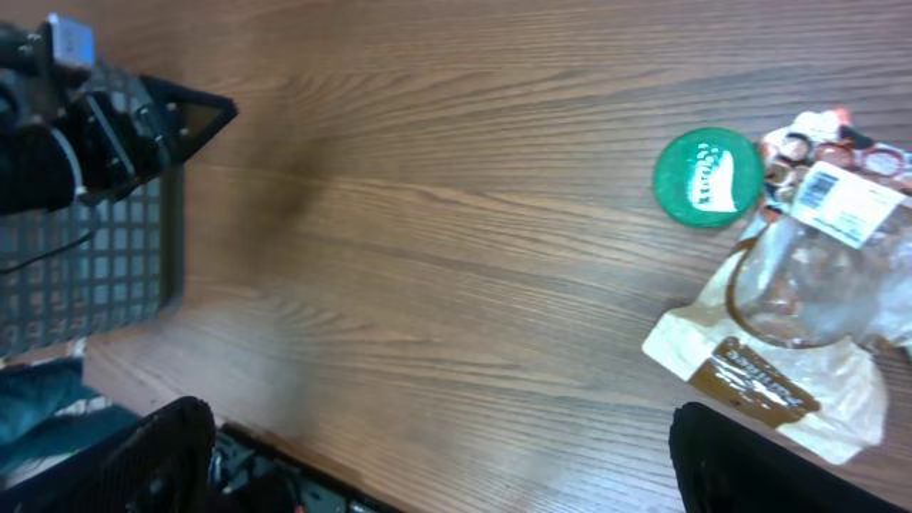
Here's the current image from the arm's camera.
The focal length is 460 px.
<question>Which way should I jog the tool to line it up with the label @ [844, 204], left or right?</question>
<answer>right</answer>
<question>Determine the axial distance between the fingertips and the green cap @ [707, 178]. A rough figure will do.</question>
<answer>approximately 22 centimeters</answer>
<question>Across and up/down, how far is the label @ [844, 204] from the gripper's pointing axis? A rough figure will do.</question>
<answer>25 centimeters to the right; 2 centimeters down</answer>
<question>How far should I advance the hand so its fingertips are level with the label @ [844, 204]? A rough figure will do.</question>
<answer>approximately 21 centimeters</answer>
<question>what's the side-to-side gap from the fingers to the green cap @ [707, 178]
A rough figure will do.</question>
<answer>16 centimeters to the right</answer>
